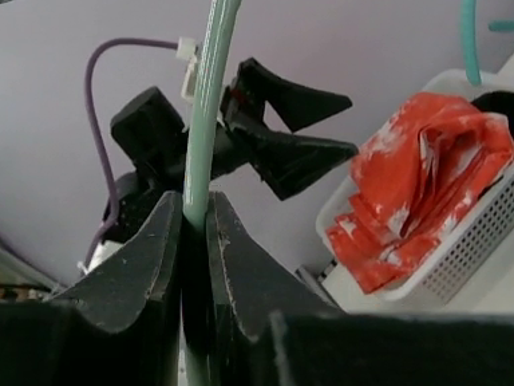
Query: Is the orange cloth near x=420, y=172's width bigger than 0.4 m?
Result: no
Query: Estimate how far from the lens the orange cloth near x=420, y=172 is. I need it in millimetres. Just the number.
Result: 679
